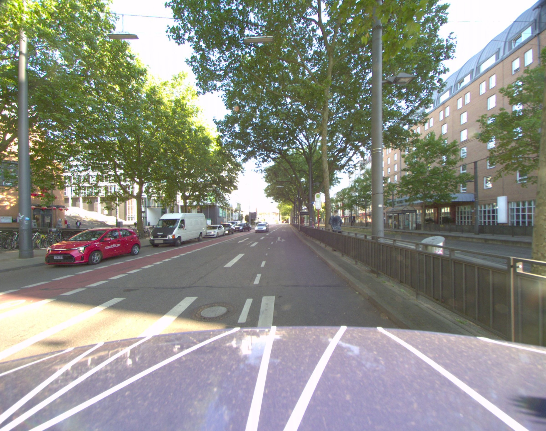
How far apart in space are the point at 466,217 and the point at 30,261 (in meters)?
47.9

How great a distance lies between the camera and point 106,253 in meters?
8.93

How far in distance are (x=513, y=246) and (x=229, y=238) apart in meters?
21.3

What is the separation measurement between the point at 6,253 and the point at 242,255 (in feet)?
46.8

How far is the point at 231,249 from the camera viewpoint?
12859 mm

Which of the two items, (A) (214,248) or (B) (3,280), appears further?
(A) (214,248)

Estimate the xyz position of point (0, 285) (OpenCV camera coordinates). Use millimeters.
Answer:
(-8236, 2132, 6190)

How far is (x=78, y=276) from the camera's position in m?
7.04

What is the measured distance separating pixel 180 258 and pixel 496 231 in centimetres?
2306

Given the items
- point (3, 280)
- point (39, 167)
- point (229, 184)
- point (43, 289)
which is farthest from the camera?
point (229, 184)

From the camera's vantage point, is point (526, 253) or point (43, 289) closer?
point (43, 289)

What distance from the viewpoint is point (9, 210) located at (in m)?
27.6

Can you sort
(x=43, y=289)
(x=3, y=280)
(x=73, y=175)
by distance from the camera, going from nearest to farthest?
(x=43, y=289), (x=3, y=280), (x=73, y=175)

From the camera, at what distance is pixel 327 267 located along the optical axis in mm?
6916

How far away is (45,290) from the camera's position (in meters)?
5.62

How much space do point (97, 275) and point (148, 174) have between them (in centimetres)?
1361

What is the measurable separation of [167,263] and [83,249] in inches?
118

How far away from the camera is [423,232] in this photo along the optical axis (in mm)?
21842

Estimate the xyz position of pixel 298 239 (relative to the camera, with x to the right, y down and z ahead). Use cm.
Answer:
(227, 217, 1824)

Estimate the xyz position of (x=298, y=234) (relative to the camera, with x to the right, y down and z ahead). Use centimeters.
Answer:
(287, 217, 2305)

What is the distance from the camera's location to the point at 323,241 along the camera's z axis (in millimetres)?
10977

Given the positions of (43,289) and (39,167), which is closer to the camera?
(43,289)

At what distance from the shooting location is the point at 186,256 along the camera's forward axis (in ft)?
35.0
